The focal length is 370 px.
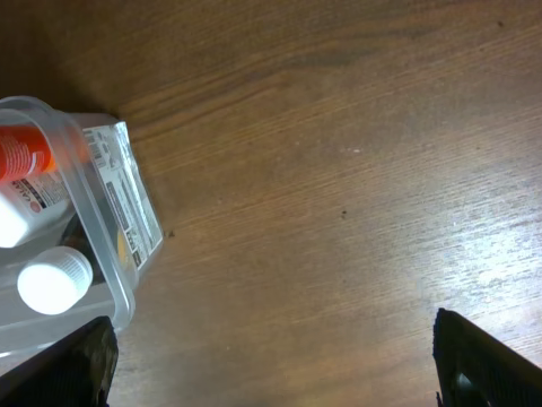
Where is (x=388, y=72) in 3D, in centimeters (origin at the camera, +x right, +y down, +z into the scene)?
(8.0, -8.8, 24.9)

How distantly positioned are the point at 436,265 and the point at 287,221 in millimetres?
121

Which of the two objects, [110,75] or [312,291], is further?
[312,291]

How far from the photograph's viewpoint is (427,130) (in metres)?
0.259

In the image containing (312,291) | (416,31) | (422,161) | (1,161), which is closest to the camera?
(1,161)

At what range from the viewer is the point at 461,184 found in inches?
10.57

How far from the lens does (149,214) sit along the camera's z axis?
0.265 meters

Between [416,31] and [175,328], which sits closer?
[416,31]

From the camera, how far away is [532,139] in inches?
10.15

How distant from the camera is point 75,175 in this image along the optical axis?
17.9 cm

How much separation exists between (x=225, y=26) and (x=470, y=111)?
17.7cm

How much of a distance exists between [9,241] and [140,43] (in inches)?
6.00

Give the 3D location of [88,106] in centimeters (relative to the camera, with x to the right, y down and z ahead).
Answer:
(-13.4, -7.1, 26.3)

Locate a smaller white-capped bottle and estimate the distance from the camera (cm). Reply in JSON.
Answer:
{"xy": [54, 280], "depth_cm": 17.4}

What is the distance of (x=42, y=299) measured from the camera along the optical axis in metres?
0.176

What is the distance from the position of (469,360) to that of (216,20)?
0.240 metres

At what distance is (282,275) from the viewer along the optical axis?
294 mm

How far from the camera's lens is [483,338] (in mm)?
80
